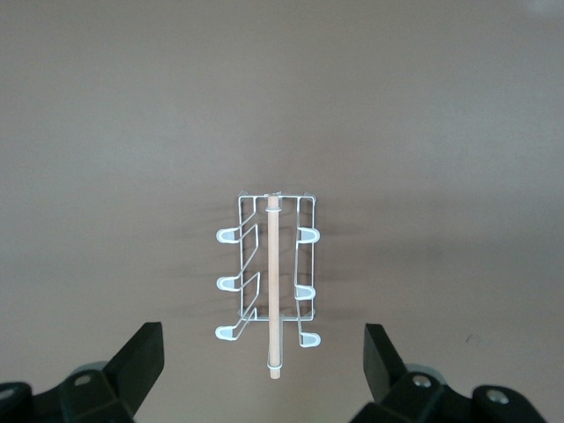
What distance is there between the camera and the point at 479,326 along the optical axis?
0.638 m

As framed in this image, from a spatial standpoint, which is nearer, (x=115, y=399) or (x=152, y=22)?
(x=115, y=399)

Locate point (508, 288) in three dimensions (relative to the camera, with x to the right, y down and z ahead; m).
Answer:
(0.414, 0.136, 0.628)

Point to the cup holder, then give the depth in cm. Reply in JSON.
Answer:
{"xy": [274, 283], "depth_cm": 44.4}

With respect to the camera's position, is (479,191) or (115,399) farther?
(479,191)

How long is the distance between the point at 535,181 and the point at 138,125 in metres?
0.707

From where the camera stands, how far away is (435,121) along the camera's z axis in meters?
0.588

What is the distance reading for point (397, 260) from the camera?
0.622 m

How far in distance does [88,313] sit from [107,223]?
0.178 meters

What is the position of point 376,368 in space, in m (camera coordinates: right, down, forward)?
(0.036, 0.060, 0.132)

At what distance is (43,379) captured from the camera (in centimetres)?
65.6

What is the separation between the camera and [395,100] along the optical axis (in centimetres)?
58.4

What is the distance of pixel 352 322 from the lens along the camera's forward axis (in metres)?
0.638

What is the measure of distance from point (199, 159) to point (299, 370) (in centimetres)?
43.6

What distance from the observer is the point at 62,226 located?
61.6cm

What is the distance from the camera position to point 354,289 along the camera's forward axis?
0.629 metres

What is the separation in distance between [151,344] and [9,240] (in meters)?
0.660

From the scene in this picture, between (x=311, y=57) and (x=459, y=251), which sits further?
(x=459, y=251)
